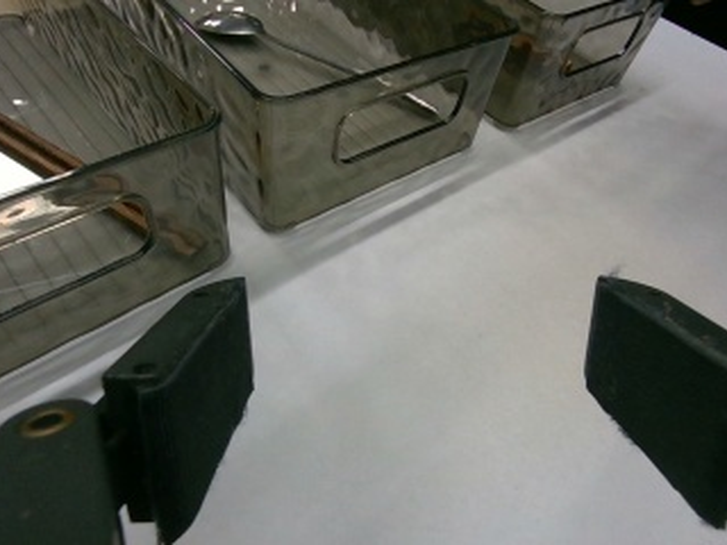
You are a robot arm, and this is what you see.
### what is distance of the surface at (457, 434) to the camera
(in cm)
The surface at (457, 434) sits about 19.3 centimetres away.

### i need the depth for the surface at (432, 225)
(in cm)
26.3 centimetres.

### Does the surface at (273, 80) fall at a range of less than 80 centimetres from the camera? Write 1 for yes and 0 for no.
1

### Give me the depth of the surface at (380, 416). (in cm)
It's roughly 19.4 centimetres from the lens.

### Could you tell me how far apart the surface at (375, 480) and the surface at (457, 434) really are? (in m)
Estimated: 0.038 metres.

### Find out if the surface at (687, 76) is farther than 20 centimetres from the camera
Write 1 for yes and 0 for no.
1

